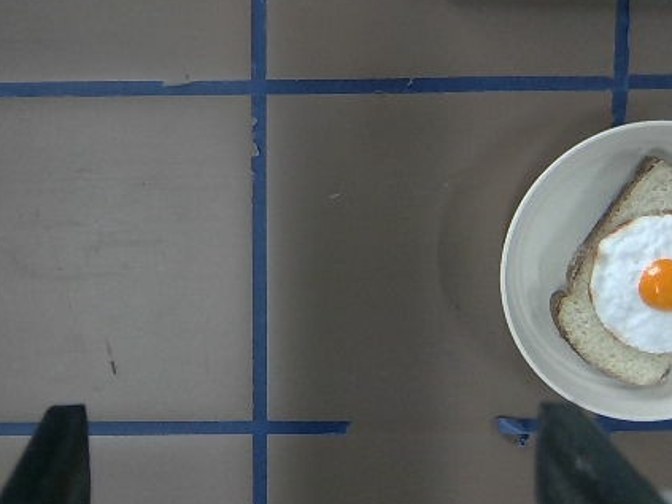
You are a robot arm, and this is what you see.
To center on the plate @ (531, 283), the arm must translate right.
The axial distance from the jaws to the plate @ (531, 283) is 33 cm.
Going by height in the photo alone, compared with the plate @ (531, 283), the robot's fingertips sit lower.
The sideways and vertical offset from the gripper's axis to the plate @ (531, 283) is 18 cm to the right and 6 cm down.
